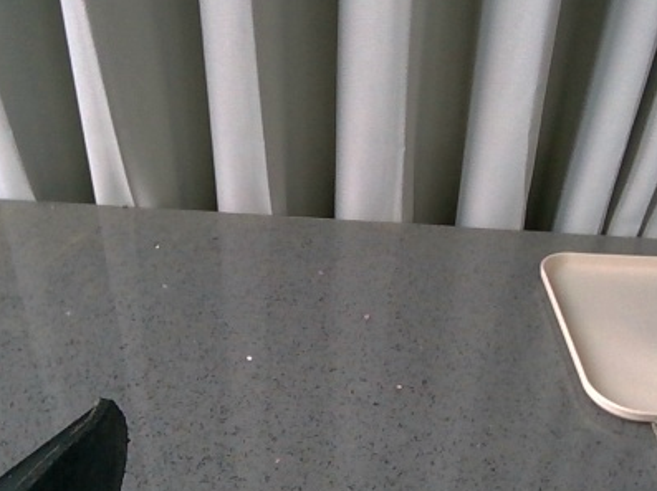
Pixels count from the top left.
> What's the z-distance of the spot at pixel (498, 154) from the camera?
Around 0.662 m.
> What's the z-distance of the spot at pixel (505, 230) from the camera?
Around 0.692 m.
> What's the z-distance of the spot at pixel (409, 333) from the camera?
Around 0.527 m.
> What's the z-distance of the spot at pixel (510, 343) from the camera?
Around 0.515 m.
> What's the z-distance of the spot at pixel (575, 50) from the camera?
Around 0.635 m.
